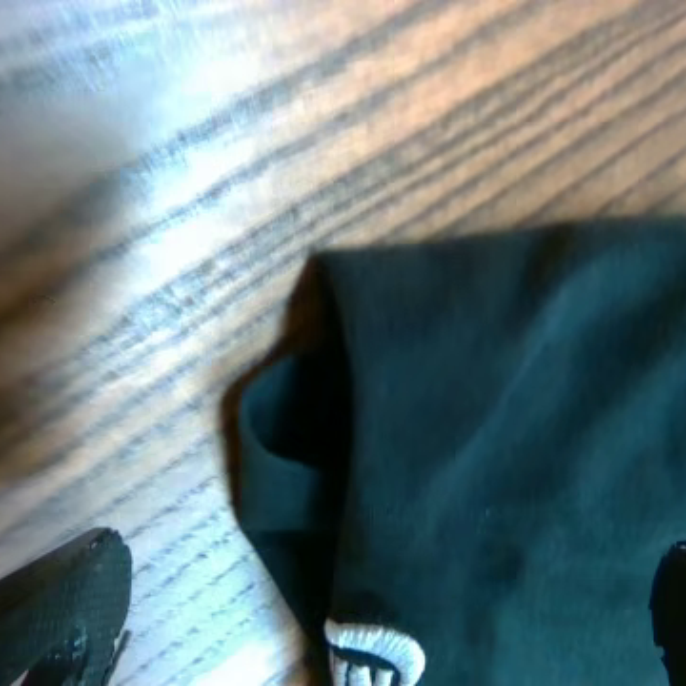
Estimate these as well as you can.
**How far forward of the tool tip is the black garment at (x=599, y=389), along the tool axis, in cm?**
4.7 cm

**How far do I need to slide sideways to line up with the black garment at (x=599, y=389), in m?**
0.045 m to the right

